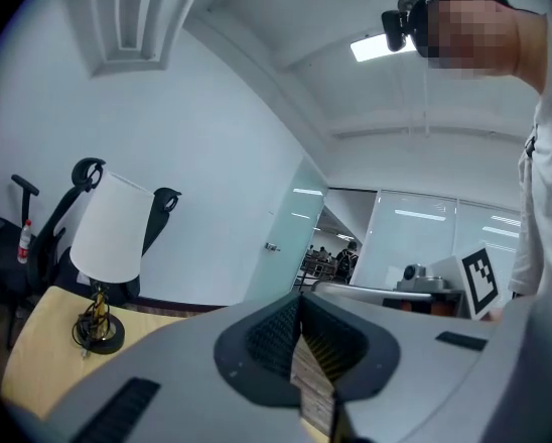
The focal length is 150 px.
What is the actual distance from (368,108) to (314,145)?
1108mm

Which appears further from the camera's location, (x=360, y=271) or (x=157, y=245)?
(x=360, y=271)

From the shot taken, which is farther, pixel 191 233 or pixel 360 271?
pixel 360 271

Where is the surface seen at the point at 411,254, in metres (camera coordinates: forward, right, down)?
(1.372, 1.602, 0.413)

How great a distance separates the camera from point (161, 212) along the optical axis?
2.958 feet

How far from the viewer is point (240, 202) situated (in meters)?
1.647

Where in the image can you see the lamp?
[112, 231]

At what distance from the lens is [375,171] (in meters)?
2.041

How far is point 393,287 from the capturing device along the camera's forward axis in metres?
1.393

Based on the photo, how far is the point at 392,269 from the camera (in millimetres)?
1467

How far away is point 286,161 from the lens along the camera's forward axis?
1932 millimetres

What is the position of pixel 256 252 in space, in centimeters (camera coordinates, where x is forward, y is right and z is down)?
(188.4, -24.9, 39.2)

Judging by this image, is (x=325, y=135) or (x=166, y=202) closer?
(x=166, y=202)

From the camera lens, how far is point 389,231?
163.3 cm

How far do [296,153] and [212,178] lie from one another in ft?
3.988

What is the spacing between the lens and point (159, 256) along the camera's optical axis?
1208mm

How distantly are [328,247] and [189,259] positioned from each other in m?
3.318

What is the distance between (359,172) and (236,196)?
1996mm
